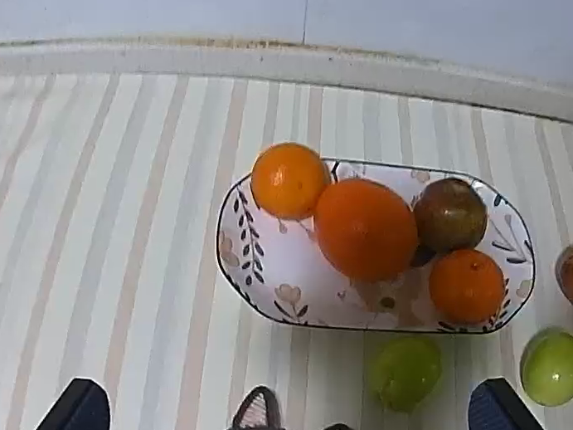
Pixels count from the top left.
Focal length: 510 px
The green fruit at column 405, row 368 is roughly 5.7 cm across.
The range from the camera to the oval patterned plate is 41.7 cm.
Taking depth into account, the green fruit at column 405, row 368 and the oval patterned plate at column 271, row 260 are 14.3 cm apart.
